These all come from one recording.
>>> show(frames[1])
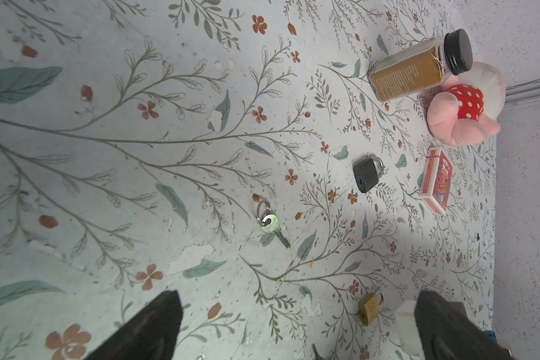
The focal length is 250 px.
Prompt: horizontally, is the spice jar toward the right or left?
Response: right

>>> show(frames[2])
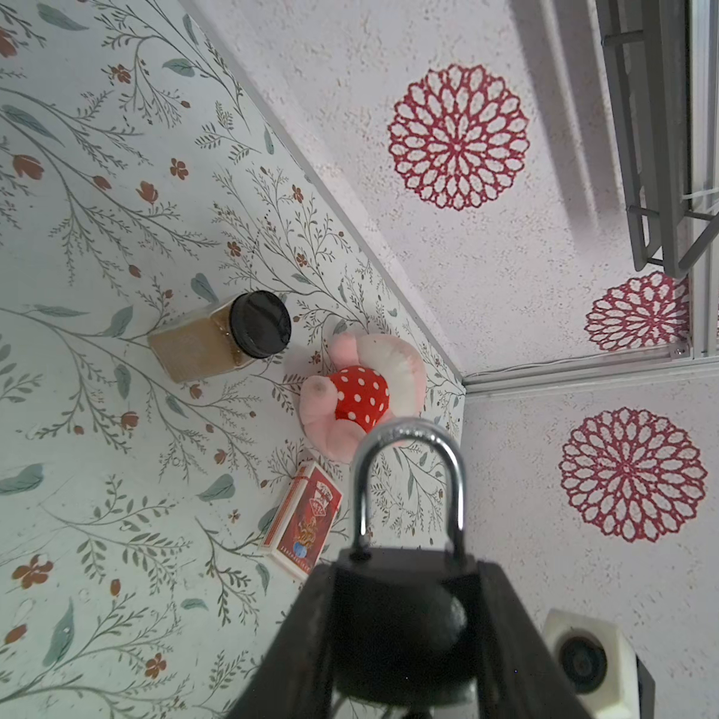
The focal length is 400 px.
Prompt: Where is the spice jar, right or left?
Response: left

